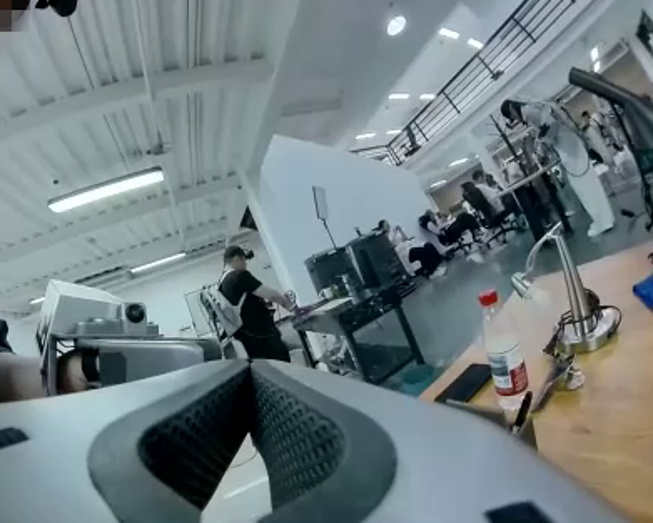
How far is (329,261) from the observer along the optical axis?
11.091 ft

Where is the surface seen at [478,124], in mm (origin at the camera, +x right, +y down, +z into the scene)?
(3052, -2515, 4368)

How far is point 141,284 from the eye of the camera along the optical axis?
4.037 metres

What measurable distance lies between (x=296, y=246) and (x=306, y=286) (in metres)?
0.540

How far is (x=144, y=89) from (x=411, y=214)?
4.304 metres

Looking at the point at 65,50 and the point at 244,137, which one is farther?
the point at 244,137

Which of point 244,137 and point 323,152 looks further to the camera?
point 323,152

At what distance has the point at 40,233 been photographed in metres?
1.976

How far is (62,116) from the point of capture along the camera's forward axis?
0.907 metres

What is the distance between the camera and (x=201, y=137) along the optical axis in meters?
2.219

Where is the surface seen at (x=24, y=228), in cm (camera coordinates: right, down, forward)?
(-362.3, -35.2, 166.6)

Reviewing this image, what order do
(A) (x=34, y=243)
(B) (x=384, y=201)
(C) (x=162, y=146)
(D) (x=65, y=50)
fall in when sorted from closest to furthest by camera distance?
(D) (x=65, y=50) → (C) (x=162, y=146) → (A) (x=34, y=243) → (B) (x=384, y=201)

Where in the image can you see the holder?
(510,421)

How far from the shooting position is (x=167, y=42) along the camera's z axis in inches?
42.92

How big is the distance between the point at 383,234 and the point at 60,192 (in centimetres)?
422.7

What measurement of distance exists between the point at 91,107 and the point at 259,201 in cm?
226.9

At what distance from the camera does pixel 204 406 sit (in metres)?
0.078

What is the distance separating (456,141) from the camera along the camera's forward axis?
15.594ft
